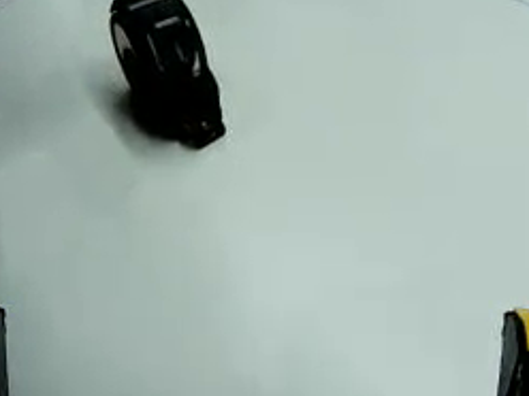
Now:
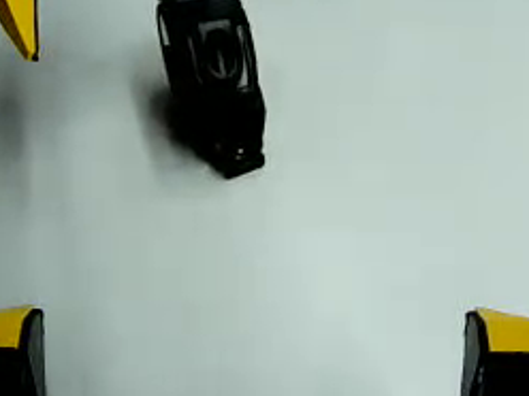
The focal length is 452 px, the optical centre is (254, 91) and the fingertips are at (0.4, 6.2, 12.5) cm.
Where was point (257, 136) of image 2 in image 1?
[216, 109]
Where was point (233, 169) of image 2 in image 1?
[200, 140]
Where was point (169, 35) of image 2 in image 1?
[128, 37]
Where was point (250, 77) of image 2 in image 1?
[201, 62]
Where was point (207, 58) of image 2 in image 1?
[167, 48]
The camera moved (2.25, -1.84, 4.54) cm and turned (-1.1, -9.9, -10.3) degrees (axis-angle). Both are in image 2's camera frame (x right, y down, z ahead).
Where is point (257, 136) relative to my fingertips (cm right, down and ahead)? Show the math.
In image 1: (216, 109)
Lens distortion: small
With the camera's turn undone = (216, 109) rotated by (1.1, 9.9, 10.3) degrees = (292, 100)
Shift in y = 100 - 136 = -36 px
Pixels from centre = 100 - 91 = 9 px
Depth = (focal length * move down - pixels from centre * move ahead) / shift = (452 * (-1.84) - 9 * 4.54) / (-36) = (-831.68 - 40.86) / (-36) = -872.54 / (-36) = 24.2 cm
Right of the camera = (x - centre x) * depth / focal length = (257 - 254) * 24.2 / 452 = 0.2 cm
Down from the camera = (y - centre y) * depth / focal length = (136 - 91) * 24.2 / 452 = 2.4 cm
From the fingertips = (right, down, depth) - fingertips = (0.2, 2.4, 24.2) - (0.4, 6.2, 12.5) = (-0.2, -3.8, 11.7) cm
Is that point where the fingertips would close? no
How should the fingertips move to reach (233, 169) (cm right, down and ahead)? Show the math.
In image 1: (200, 140)
Lens distortion: small
With the camera's turn undone = (200, 140) rotated by (1.1, 9.9, 10.3) degrees = (271, 128)
Shift in y = 128 - 169 = -41 px
Pixels from centre = 128 - 91 = 37 px
Depth = (focal length * move down - pixels from centre * move ahead) / shift = (452 * (-1.84) - 37 * 4.54) / (-41) = (-831.68 - 167.98) / (-41) = -999.66 / (-41) = 24.4 cm
Right of the camera = (x - centre x) * depth / focal length = (233 - 254) * 24.4 / 452 = -1.1 cm
Down from the camera = (y - centre y) * depth / focal length = (169 - 91) * 24.4 / 452 = 4.2 cm
From the fingertips = (right, down, depth) - fingertips = (-1.1, 4.2, 24.4) - (0.4, 6.2, 12.5) = (-1.5, -2.0, 11.9) cm
Is that point where the fingertips would close? no
